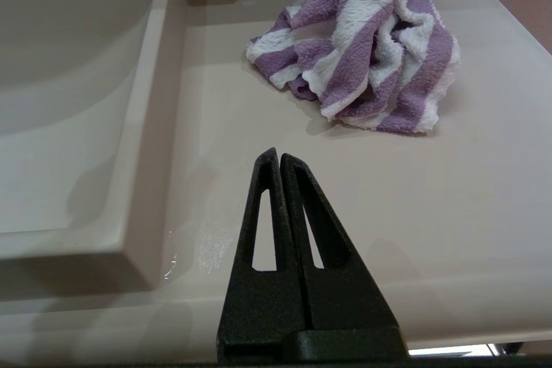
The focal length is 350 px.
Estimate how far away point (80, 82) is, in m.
0.388
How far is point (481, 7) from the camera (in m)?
0.361
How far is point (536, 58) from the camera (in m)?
0.311
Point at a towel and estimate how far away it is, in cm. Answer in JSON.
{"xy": [359, 48], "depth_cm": 23.8}
